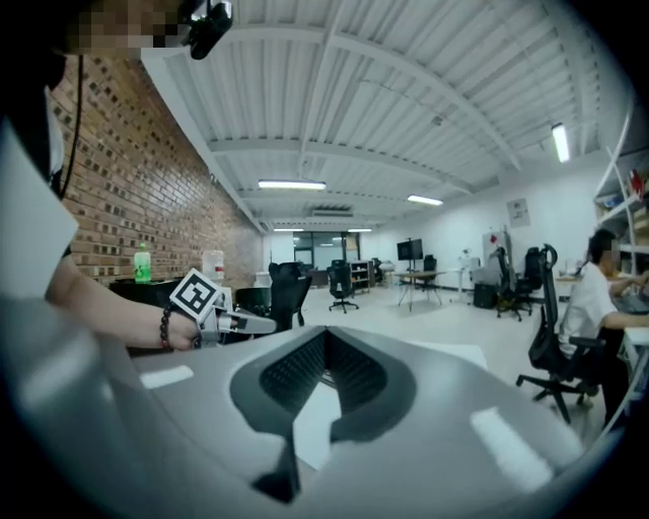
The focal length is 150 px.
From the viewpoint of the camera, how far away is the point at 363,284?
179.19 inches

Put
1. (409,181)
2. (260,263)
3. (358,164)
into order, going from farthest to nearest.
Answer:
(260,263), (409,181), (358,164)

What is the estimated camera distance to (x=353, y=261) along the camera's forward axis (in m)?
4.32

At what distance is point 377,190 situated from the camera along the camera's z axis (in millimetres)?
3628

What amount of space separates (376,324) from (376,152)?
283.7 centimetres

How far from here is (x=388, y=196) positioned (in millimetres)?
4001

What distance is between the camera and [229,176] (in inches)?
101.89

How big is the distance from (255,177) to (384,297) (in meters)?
4.14

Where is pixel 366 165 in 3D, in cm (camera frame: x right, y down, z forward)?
(75.0, -165.0, 261.0)

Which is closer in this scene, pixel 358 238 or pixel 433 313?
pixel 433 313

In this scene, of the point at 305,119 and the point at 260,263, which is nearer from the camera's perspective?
the point at 305,119

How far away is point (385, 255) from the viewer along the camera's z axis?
18.372 feet

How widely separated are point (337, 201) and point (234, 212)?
2.43 meters

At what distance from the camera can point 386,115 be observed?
1.44 meters

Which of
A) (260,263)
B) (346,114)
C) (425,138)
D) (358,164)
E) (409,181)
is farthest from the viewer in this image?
(260,263)

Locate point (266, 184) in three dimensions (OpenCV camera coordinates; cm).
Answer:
(-100.8, -113.9, 233.3)

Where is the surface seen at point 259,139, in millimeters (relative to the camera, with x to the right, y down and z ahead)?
(-959, -1617, 1775)

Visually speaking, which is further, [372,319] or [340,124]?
[372,319]

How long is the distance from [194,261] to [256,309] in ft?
3.64

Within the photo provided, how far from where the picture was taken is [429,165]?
95.89 inches

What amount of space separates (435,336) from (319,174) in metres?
3.40

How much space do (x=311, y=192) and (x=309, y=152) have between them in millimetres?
1698

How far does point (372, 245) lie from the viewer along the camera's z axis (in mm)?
5117
